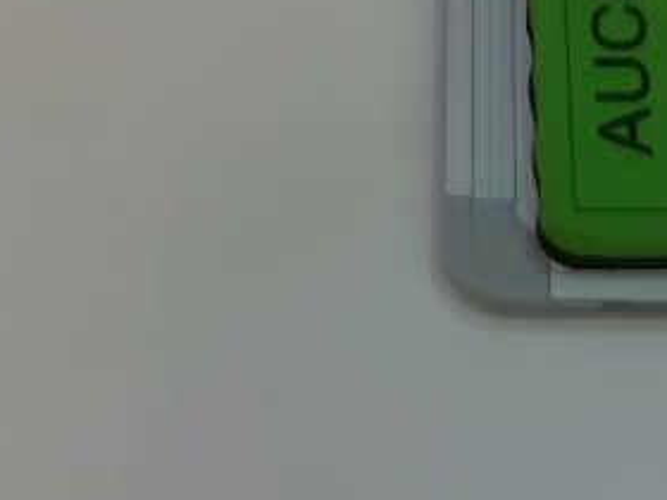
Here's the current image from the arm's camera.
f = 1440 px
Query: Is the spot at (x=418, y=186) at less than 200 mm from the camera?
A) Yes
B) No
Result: B
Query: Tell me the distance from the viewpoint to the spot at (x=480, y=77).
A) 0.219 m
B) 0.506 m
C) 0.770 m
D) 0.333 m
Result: D
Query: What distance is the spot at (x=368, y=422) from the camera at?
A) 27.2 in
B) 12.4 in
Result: B
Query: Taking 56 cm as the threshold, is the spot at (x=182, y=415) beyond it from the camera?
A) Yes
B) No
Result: B
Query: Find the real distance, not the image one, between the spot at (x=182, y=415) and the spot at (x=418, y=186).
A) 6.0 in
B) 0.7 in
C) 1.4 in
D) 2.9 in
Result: D
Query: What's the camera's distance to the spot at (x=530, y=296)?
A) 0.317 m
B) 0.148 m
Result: A
